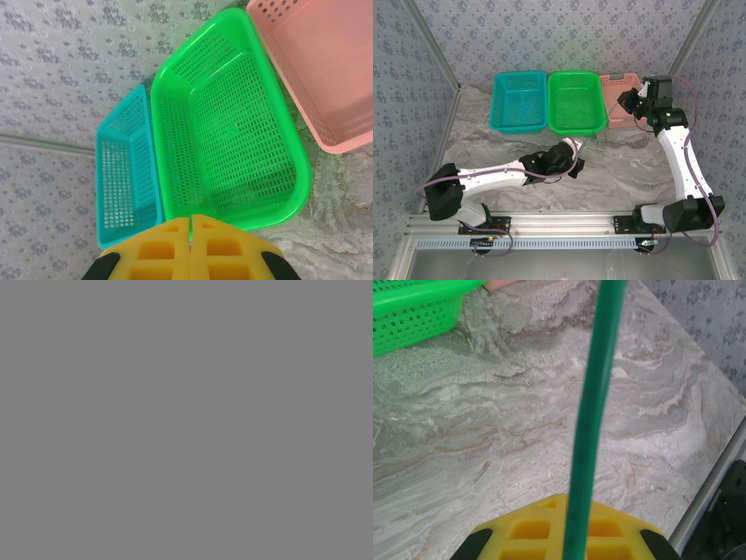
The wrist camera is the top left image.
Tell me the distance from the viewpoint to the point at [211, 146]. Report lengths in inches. 19.3
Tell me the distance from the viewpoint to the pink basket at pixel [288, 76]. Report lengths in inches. 13.2
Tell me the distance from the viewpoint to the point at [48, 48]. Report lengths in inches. 19.0
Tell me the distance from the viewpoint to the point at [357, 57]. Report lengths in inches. 12.9
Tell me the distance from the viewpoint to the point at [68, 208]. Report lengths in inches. 32.3
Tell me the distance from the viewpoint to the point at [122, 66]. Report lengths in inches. 22.0
